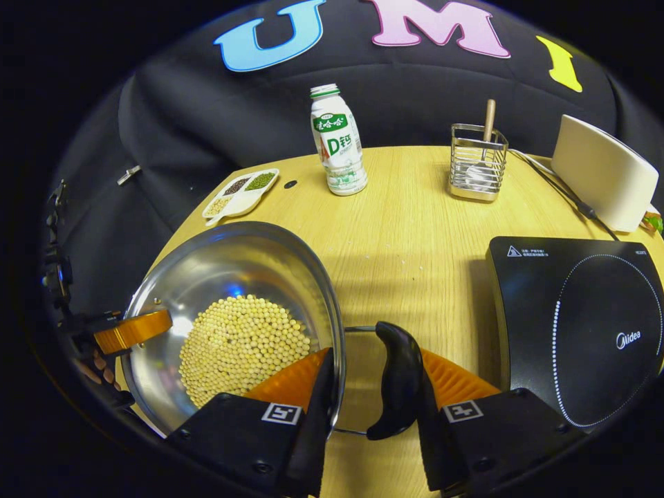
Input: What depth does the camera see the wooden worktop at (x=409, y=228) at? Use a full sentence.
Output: The depth of the wooden worktop at (x=409, y=228) is 0.283 metres.
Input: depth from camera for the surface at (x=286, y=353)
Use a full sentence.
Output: From the viewpoint of this photo, the surface at (x=286, y=353) is 0.197 metres away.
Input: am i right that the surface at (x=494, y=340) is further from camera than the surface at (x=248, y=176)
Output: nope
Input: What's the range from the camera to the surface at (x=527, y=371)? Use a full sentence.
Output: The camera sees the surface at (x=527, y=371) at a depth of 0.082 metres.
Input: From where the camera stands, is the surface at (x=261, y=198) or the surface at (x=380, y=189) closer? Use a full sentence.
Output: Of the surface at (x=261, y=198) and the surface at (x=380, y=189), nearest the camera position is the surface at (x=380, y=189).
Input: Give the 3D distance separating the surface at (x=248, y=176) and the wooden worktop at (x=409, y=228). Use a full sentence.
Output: The straight-line distance between the surface at (x=248, y=176) and the wooden worktop at (x=409, y=228) is 0.432 metres.
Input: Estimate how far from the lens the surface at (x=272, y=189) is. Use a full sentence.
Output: The distance between the camera and the surface at (x=272, y=189) comes out to 0.459 metres.
